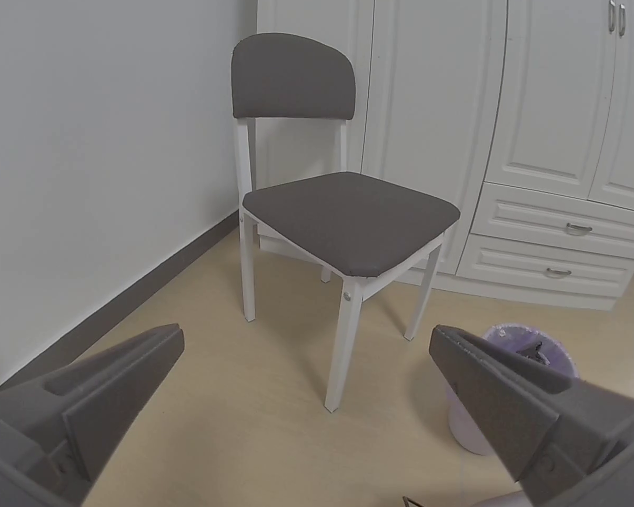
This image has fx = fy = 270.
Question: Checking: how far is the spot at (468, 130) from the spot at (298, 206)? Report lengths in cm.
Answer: 58.7

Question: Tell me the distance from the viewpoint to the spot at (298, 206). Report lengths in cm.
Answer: 53.5

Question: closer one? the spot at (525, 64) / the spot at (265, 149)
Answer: spot at (525, 64)

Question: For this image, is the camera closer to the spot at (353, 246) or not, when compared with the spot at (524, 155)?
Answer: yep

